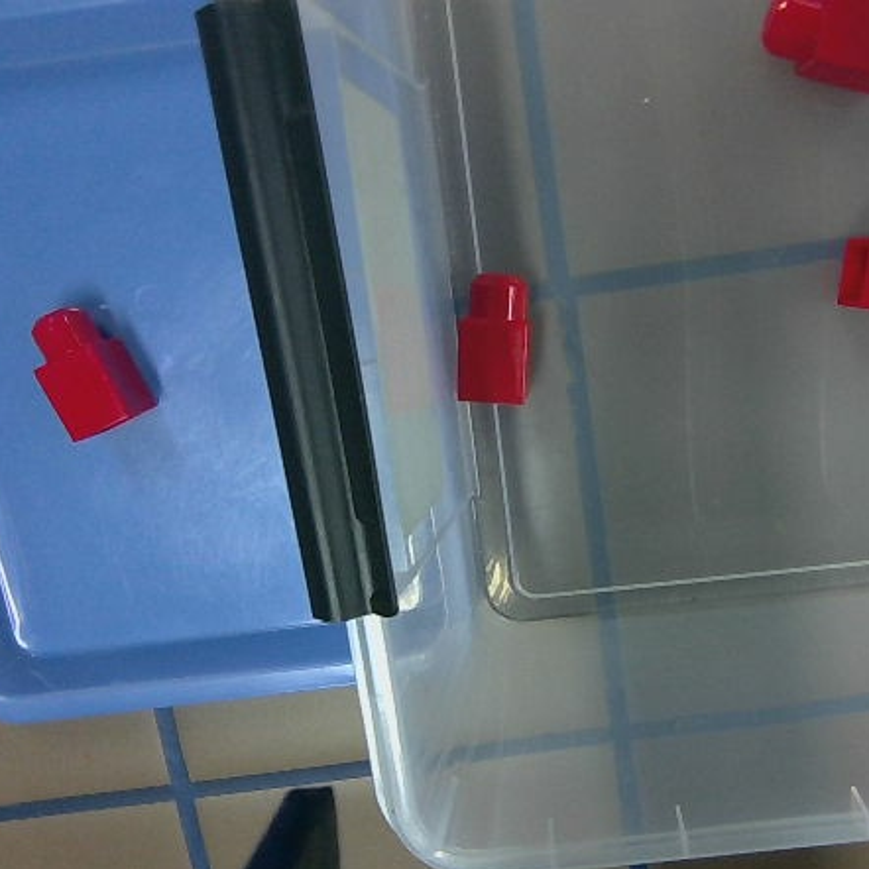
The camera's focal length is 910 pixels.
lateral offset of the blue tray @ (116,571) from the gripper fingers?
It comes to 22.8 centimetres to the left.
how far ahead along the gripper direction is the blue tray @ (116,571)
Looks like 29.6 centimetres.
